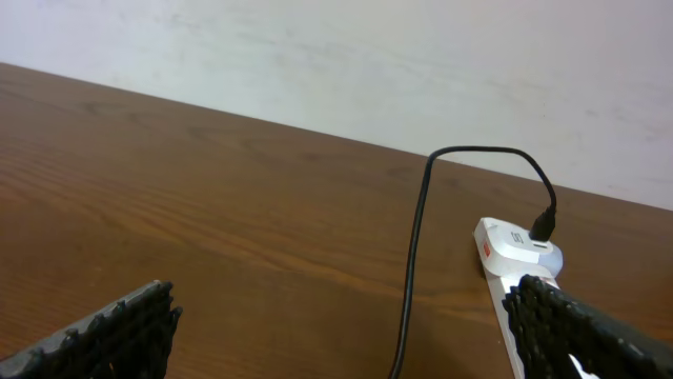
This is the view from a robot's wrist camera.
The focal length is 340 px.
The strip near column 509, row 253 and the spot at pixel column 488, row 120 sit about 0.32 m from each other.
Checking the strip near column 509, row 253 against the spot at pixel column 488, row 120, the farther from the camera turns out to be the spot at pixel column 488, row 120.
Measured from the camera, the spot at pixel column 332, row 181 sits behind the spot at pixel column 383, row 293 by 0.16 m.
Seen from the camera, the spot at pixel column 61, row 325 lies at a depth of 0.25 m.
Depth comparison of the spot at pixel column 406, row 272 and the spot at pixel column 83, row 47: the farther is the spot at pixel column 83, row 47.
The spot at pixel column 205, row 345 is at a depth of 0.25 m.
